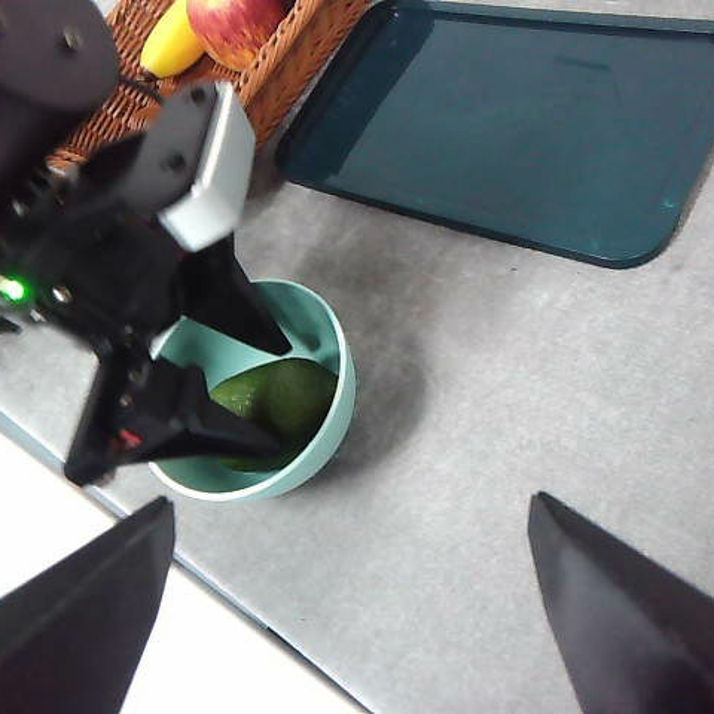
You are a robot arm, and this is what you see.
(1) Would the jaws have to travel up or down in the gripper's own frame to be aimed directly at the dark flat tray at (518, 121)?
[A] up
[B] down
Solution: A
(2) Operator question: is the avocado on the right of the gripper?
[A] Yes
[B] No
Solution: B
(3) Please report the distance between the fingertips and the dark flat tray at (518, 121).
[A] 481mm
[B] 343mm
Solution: B
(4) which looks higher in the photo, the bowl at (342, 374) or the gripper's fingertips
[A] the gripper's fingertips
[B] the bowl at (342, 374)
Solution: B
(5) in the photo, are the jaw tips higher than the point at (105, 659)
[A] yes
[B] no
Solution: A
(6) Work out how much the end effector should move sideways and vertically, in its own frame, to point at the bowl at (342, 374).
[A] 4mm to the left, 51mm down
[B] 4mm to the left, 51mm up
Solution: A
